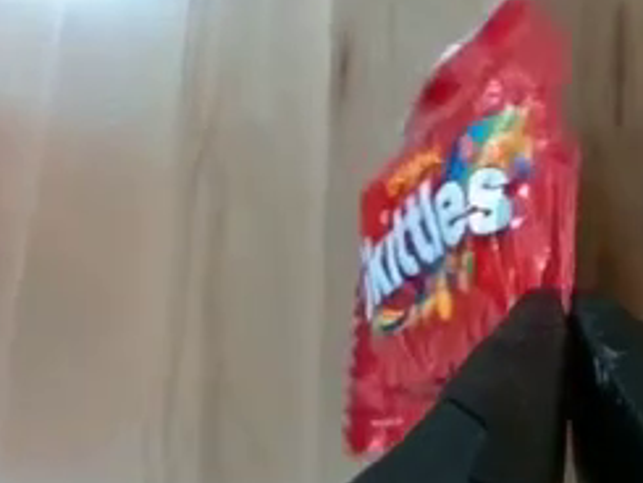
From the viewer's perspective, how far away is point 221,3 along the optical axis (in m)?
0.22

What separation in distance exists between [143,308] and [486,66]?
0.11 m

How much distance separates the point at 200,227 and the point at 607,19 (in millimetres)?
103

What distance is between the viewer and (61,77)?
0.25m

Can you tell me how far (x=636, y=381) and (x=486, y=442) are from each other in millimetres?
18

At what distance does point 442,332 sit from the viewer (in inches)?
5.29

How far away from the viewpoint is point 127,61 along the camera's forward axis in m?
0.23

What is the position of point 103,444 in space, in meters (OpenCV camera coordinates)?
(-0.047, 0.045, 0.205)

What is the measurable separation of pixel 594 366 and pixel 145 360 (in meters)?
0.14

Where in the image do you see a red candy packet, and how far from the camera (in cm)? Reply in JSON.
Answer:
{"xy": [457, 234], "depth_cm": 13.4}

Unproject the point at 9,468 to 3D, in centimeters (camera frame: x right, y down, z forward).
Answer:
(-7.0, 5.2, 21.9)

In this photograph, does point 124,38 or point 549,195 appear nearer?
point 549,195

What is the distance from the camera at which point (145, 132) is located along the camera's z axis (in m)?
0.22

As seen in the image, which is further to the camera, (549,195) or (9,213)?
(9,213)

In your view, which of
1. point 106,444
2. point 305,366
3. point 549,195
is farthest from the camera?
point 106,444

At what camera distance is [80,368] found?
215mm

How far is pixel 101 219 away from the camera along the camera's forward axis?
0.23 meters

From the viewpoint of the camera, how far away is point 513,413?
0.07 m
